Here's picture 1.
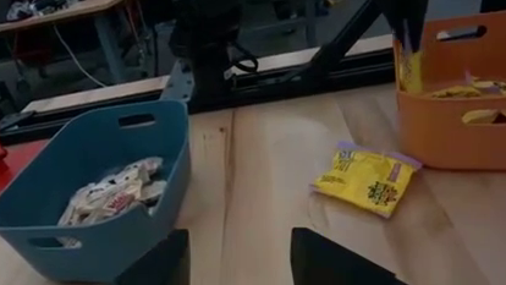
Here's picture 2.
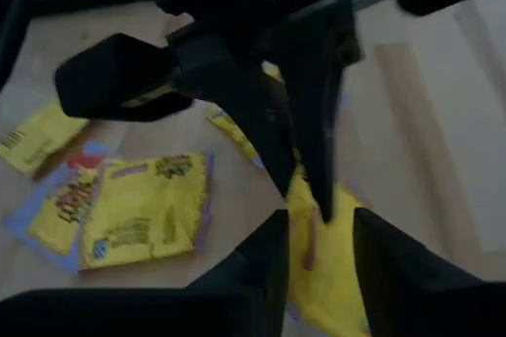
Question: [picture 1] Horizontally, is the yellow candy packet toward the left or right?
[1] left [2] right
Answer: [2]

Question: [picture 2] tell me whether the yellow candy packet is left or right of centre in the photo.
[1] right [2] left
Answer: [2]

